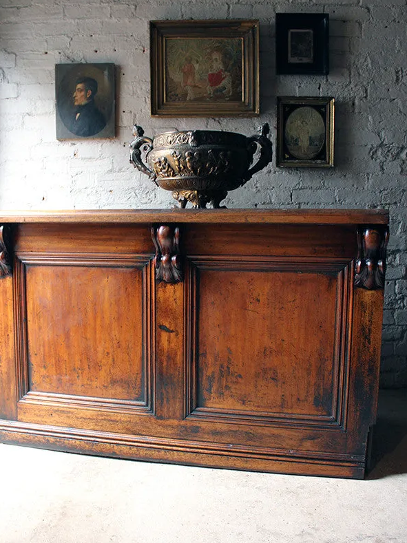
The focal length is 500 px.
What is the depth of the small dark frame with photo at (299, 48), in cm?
287.9
